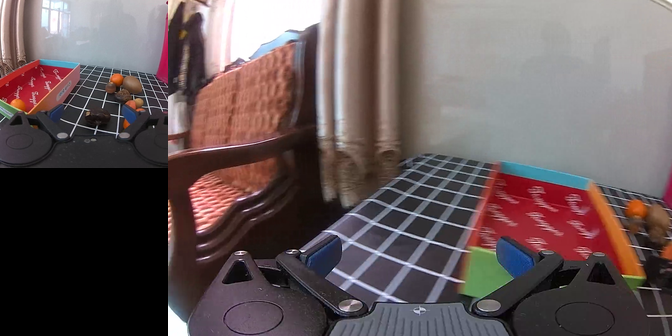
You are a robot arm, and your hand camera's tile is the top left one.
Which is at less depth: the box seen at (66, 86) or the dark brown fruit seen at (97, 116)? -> Closer: the dark brown fruit
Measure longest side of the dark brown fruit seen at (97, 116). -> It measures roughly 4.5 centimeters.
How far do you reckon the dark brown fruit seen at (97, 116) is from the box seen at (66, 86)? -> My estimate is 11.4 centimeters.
